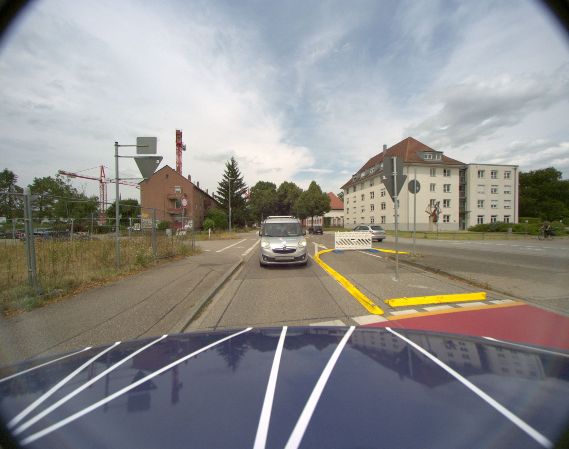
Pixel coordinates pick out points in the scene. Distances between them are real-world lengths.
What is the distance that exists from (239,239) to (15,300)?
19.5 meters

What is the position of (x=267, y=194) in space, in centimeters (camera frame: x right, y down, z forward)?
(-587, -1014, 6335)

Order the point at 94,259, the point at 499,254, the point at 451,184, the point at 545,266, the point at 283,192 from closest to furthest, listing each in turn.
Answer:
the point at 94,259
the point at 545,266
the point at 499,254
the point at 451,184
the point at 283,192

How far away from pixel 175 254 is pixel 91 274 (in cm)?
342

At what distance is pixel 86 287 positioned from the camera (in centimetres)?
452

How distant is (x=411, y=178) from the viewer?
33.9 m

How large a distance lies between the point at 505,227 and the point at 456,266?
33313 mm

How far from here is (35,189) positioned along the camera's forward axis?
60.3 metres

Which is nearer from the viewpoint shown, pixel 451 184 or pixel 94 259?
pixel 94 259

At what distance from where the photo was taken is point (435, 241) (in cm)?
1734

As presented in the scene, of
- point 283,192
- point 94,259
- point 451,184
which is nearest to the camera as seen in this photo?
point 94,259

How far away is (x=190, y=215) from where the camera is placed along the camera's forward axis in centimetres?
3915

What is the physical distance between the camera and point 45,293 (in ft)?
12.6

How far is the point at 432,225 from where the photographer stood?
31.1 m

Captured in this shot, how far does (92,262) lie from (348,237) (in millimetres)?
10519

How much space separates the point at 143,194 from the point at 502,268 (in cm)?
4665

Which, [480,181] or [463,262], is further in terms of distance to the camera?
[480,181]

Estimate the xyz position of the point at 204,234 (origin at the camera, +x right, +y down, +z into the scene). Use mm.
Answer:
(-10486, 1038, 25662)

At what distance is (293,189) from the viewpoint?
6307cm

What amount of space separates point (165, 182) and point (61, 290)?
132ft

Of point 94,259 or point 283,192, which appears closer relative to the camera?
point 94,259

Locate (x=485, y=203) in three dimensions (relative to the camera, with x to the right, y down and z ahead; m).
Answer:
(36.43, -4.29, 36.43)

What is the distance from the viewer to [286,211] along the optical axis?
72.9m
